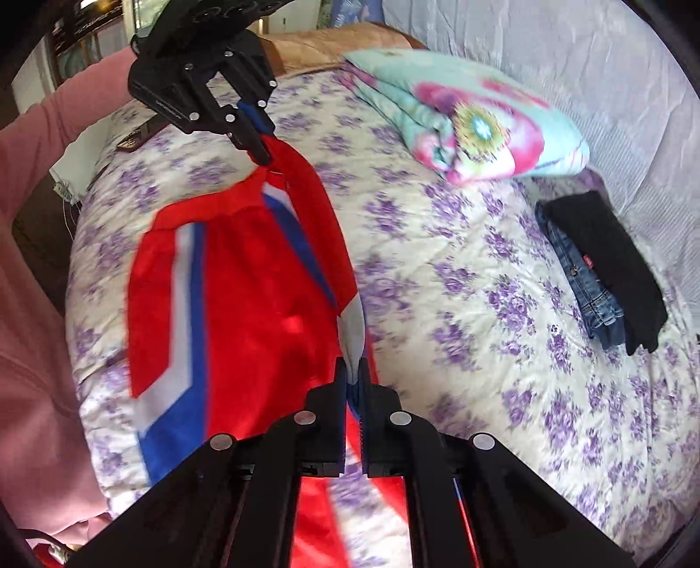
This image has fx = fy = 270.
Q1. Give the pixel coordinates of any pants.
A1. 262,279

